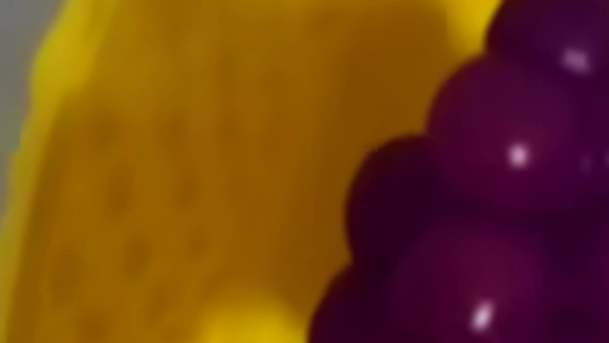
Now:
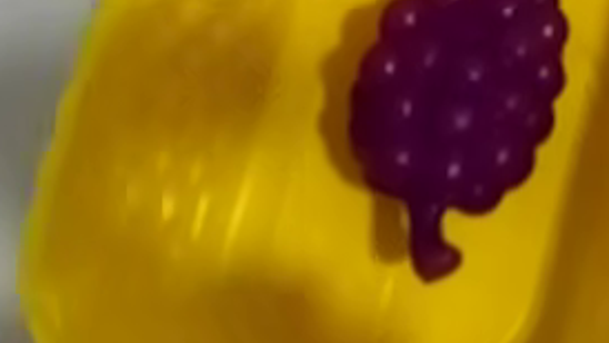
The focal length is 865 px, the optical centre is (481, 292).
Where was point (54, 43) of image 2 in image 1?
[12, 149]
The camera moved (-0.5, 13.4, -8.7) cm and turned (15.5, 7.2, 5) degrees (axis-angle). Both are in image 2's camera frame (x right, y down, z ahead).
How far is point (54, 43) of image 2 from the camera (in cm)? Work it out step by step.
In image 1: (12, 149)
Lens distortion: too large to triangulate
Depth: about 31.0 cm
